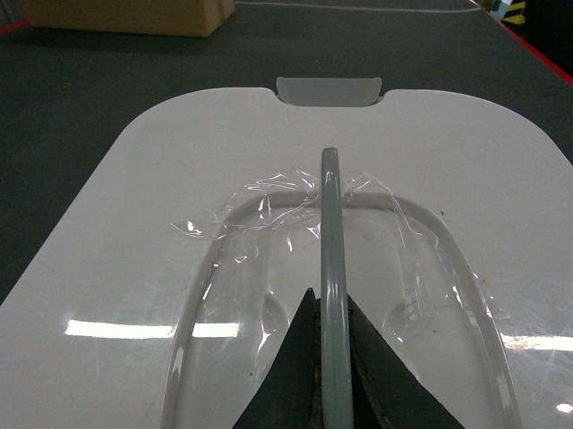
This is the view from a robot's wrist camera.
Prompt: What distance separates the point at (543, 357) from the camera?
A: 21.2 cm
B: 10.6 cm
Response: B: 10.6 cm

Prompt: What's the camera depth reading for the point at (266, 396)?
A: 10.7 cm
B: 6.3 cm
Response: B: 6.3 cm

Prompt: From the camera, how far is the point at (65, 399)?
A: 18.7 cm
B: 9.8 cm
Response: B: 9.8 cm

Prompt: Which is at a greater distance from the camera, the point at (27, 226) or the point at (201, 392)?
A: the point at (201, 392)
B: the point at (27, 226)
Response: B: the point at (27, 226)

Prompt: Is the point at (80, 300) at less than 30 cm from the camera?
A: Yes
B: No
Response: A: Yes

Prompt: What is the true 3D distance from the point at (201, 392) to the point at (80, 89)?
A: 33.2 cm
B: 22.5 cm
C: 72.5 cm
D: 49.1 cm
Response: C: 72.5 cm

